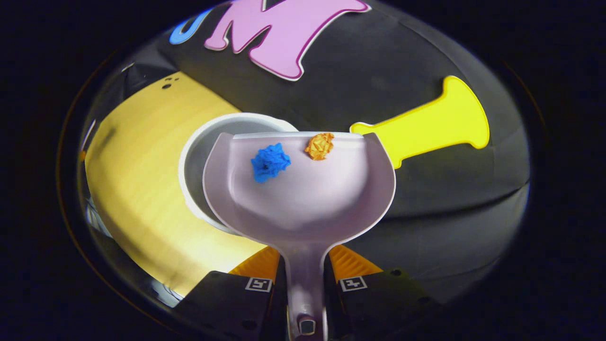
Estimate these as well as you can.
distance from the surface at (367, 273) to the bin at (199, 142) (cm)	30.2
viewer distance to the bin at (199, 142) (cm)	21.7
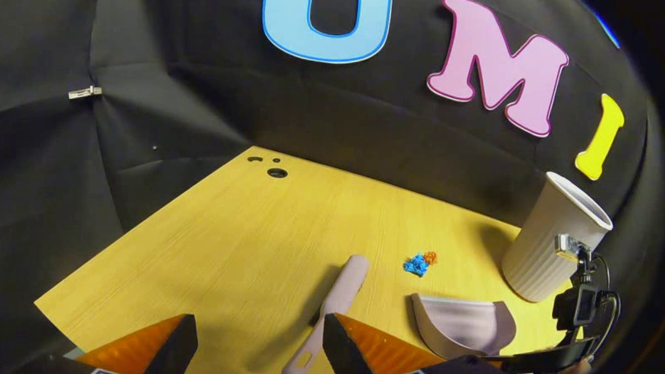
distance from the broom at (347, 286) to the desktop at (224, 244) (cm)	22.5
viewer distance to the broom at (347, 286) (cm)	35.3
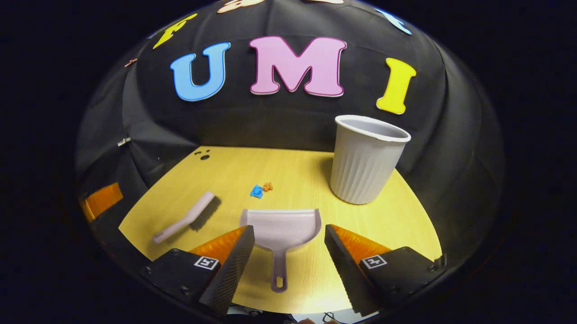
distance from the ribbed garbage bin at (366, 159) to the dustpan at (281, 228) (cm)	28.2
viewer distance to the desktop at (288, 171) (cm)	56.2
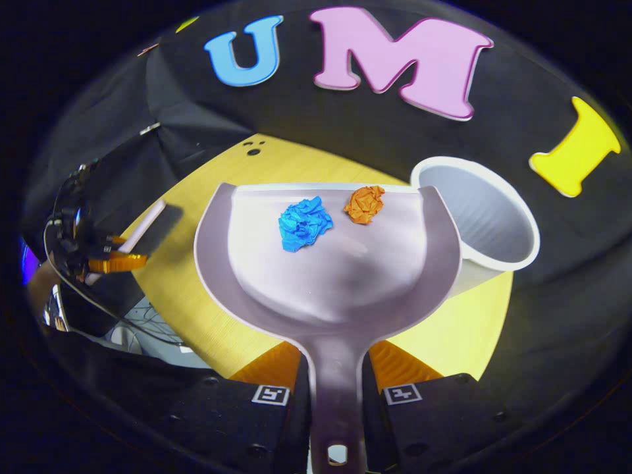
distance from the dustpan at (332, 276) to the white garbage bin at (490, 217) (cm)	33.3
viewer distance to the surface at (239, 195) (cm)	19.8
